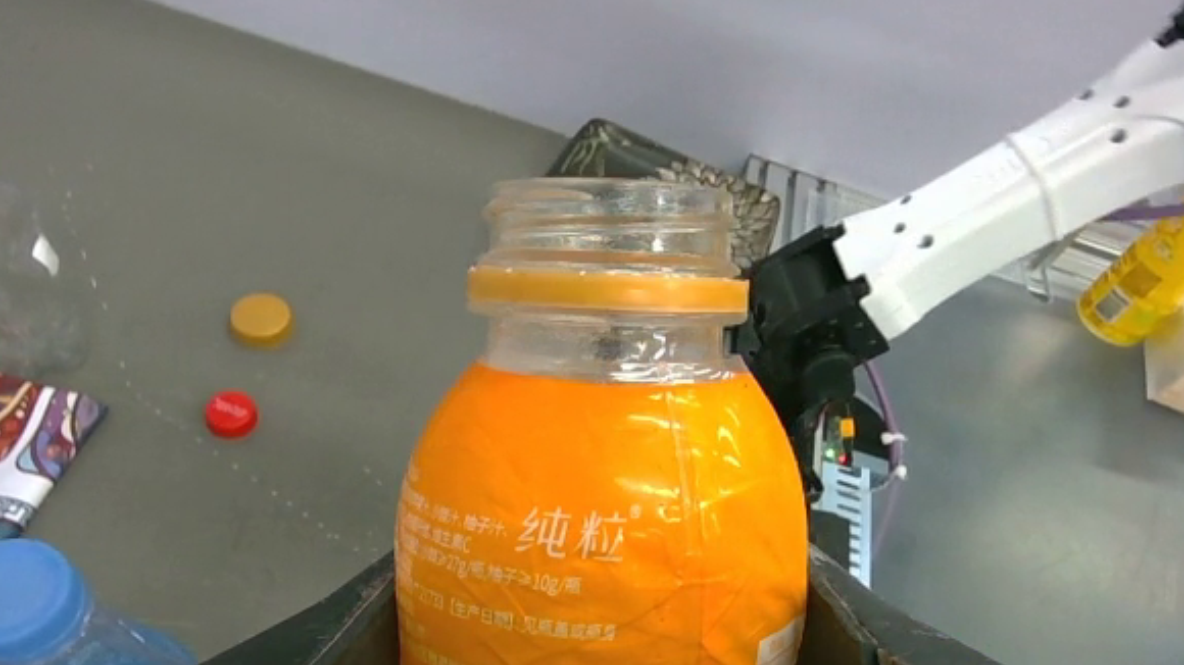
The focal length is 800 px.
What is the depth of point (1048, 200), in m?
0.417
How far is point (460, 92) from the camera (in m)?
0.736
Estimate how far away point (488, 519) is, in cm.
9.9
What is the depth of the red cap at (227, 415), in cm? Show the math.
True size ≈ 3.1 cm
Endpoints: (205, 415), (258, 415)
Apparent size = 258 - 205 = 53 px
Depth = focal length · true size / apparent size = 800 · 3.1 / 53 = 46.8 cm
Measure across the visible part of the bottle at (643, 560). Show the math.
True size ≈ 5.6 cm
Endpoints: (397, 560), (805, 560)
Apparent size = 805 - 397 = 408 px
